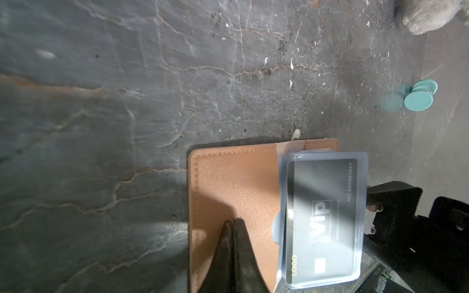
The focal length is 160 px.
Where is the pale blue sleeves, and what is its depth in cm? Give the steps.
Position in the image: (284, 182)
Opposite edges: (275, 218), (364, 221)
Span in the image = √((364 − 275)² + (221 − 218)²) = 89 px
True span ≈ 6.8 cm
Depth = focal length × true span / span in the image = 160 × 6.8 / 89 = 12.2 cm
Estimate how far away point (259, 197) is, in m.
0.10
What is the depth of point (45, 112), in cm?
5.4
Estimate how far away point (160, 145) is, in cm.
7.5
